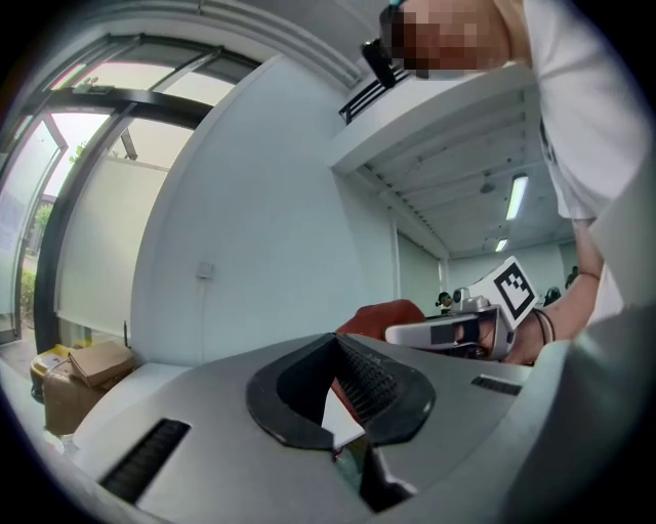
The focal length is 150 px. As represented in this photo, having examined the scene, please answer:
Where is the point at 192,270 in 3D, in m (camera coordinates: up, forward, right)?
(-0.043, 0.613, -0.679)

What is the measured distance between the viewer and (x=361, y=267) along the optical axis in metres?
1.45

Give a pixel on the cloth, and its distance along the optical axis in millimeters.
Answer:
(373, 315), 185 millimeters

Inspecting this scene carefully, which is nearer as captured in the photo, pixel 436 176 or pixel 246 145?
pixel 246 145

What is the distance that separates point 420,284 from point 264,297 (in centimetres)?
308.0

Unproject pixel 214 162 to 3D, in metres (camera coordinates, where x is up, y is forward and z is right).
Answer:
(0.610, 0.714, -0.702)

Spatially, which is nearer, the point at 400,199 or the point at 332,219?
the point at 332,219

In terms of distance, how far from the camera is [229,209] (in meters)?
0.77

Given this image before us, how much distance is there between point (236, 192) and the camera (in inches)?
31.39

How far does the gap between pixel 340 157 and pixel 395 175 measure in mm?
845

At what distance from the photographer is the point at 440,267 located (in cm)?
414.5

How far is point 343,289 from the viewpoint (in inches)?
49.68

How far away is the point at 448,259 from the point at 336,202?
450.5cm

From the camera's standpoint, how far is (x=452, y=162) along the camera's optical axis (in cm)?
129.6

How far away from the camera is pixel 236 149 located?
2.639 feet

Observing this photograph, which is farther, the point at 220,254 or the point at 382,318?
the point at 220,254

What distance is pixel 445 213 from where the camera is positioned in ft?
7.69

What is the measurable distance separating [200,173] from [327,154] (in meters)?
1.17
